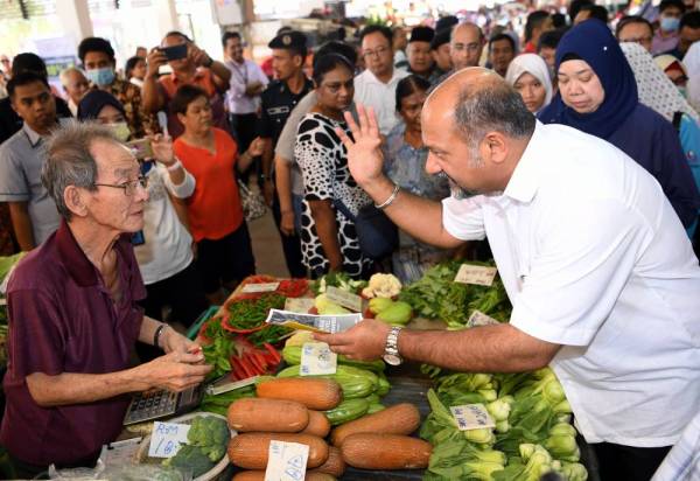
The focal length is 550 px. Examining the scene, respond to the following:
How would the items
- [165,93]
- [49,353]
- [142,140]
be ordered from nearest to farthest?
1. [49,353]
2. [142,140]
3. [165,93]

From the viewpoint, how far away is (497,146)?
1.62 meters

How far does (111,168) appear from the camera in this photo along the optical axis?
6.68 ft

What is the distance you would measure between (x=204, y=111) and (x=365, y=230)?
1.58 m

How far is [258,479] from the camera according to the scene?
1.70 metres

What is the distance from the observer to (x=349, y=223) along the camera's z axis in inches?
141

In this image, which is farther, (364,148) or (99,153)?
(364,148)

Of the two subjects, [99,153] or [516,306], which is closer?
[516,306]

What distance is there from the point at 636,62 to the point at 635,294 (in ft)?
8.19

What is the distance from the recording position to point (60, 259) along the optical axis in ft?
6.40

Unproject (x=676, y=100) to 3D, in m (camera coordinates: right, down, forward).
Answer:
(1.99, -0.85, 3.38)

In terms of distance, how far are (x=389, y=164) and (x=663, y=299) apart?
2103mm

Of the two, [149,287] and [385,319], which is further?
[149,287]

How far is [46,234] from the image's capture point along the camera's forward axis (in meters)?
3.77

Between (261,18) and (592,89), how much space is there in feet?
38.2

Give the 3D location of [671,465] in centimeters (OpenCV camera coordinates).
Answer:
(76, 53, 131)

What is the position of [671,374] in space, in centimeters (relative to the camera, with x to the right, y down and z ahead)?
(100, 42, 173)

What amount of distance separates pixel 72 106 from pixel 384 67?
426 cm

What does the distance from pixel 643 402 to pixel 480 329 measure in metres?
0.59

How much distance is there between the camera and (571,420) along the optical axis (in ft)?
6.52

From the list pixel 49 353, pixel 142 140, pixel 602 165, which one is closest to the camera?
pixel 602 165

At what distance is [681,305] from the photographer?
1676 mm

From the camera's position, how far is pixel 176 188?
374cm
